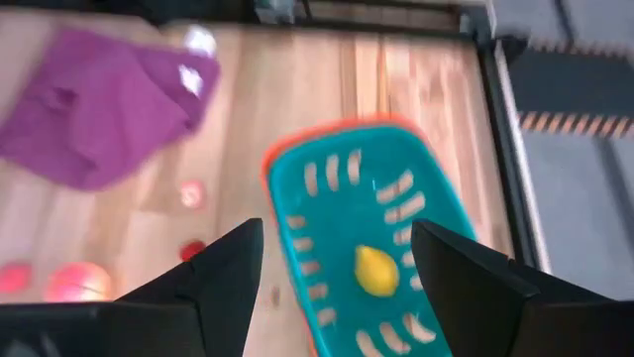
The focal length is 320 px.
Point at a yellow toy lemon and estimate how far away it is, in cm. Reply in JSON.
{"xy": [374, 266], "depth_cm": 35.9}
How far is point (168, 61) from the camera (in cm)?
42.6
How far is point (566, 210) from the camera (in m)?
1.358
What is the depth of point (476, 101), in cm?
45.4
